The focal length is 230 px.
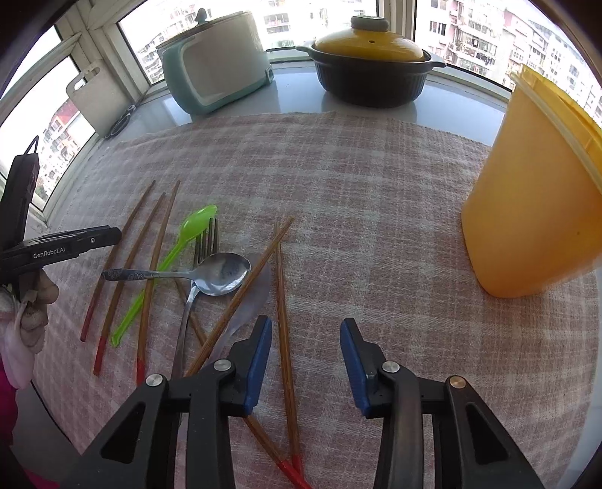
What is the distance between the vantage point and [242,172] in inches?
8.56

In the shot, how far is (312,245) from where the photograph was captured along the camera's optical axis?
0.574 feet

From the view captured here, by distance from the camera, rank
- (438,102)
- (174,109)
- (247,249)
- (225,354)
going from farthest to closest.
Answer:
(174,109) → (438,102) → (247,249) → (225,354)

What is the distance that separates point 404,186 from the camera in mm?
185

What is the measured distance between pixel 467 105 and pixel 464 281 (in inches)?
12.84

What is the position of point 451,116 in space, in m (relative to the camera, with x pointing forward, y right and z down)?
(0.228, 0.210, -0.205)

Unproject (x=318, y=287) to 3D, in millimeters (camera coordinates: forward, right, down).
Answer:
(162, 11, 18)

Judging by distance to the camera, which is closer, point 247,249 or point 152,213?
point 247,249

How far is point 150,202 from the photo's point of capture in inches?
8.90

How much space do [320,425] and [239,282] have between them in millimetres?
114

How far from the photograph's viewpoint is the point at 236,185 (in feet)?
0.69

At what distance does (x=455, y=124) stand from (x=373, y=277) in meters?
0.26

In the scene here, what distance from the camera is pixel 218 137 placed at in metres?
0.25

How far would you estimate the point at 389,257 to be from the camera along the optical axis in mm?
163

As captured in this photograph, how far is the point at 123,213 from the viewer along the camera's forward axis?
0.23 meters

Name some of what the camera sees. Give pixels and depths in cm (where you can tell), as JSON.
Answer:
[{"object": "orange tub", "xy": [527, 210]}, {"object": "cutting board", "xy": [94, 101]}, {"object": "metal spoon", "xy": [222, 276], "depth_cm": 16.3}, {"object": "yellow lid", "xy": [370, 47]}, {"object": "fork", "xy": [206, 240], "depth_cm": 17.9}]

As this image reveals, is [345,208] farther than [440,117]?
No

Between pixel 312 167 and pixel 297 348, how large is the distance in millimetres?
159
